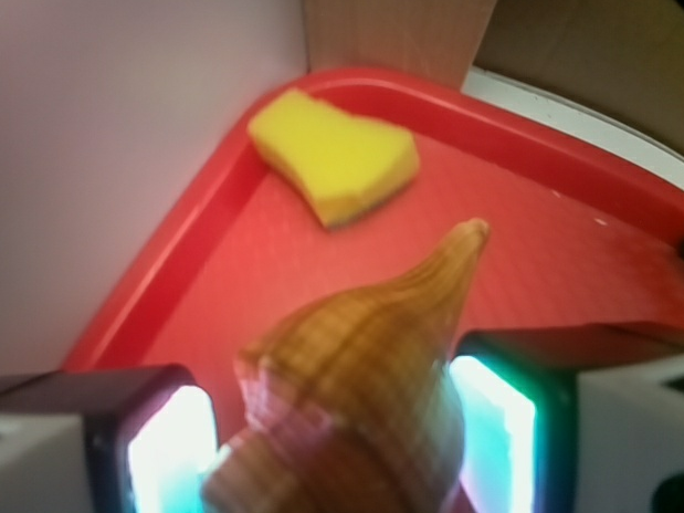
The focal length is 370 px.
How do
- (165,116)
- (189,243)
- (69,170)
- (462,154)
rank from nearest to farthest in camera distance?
(69,170) → (165,116) → (189,243) → (462,154)

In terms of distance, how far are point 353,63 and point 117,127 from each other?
11.2cm

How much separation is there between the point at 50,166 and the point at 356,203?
0.096 metres

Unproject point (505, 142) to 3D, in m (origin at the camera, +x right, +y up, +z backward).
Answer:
(0.070, 0.049, -0.157)

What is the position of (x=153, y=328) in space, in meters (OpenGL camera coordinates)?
(-0.074, -0.029, -0.139)

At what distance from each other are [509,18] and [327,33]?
0.086 metres

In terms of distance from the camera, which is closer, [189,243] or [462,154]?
[189,243]

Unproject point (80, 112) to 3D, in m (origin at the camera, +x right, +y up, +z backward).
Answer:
(-0.074, 0.041, -0.096)

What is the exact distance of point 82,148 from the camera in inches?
4.00

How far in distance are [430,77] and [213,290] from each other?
0.132 metres

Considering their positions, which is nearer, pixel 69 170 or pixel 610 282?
pixel 69 170

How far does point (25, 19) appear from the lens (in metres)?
0.073

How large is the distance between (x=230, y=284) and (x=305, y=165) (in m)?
0.057

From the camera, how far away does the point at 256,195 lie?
161mm

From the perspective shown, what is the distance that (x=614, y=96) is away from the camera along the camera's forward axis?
0.173 metres

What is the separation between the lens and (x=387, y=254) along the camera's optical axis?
151 mm

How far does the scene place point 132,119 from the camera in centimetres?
11.2

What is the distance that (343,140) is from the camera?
0.134 m

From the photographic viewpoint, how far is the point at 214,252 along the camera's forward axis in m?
0.152

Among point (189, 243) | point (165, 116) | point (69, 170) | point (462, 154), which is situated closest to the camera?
point (69, 170)

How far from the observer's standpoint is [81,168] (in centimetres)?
10.4

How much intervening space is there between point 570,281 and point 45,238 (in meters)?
0.190
